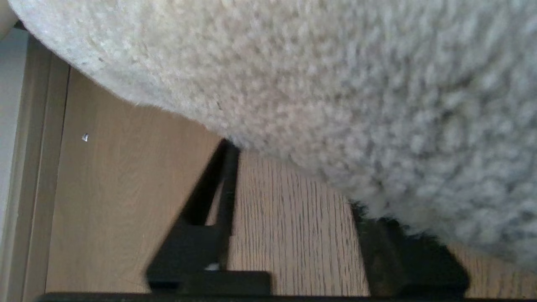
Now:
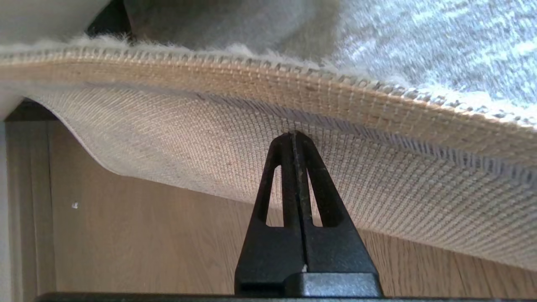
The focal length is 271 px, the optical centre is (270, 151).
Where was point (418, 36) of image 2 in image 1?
out of view
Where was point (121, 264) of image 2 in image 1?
[122, 209]
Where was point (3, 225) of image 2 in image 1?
[9, 144]
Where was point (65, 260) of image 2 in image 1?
[66, 194]
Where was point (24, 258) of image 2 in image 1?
[24, 183]
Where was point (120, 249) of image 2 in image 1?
[124, 193]
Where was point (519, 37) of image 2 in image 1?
out of view
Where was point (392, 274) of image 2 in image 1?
[491, 284]
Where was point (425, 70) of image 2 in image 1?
out of view
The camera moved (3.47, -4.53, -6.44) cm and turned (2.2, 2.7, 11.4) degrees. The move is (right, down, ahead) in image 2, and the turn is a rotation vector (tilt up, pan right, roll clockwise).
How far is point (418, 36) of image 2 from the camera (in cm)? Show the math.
In image 1: out of view, so can't triangulate
Estimated depth ≈ 21.4 cm
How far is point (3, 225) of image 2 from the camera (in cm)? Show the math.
In image 1: (9, 144)
Lens distortion: small
With the camera's turn undone = (9, 144) rotated by (-2.2, -2.7, -11.4) degrees = (-13, 210)
Disparity in x = -13 − 3 = -16 px
Pixels from centre = -13 − 270 = -283 px
Depth = (focal length × move right − pixels from centre × move ahead) / disparity = (271 × 3.47 − (-283) × (-6.44)) / (-16) = (940.37 − 1822.52) / (-16) = -882.15 / (-16) = 55.1 cm
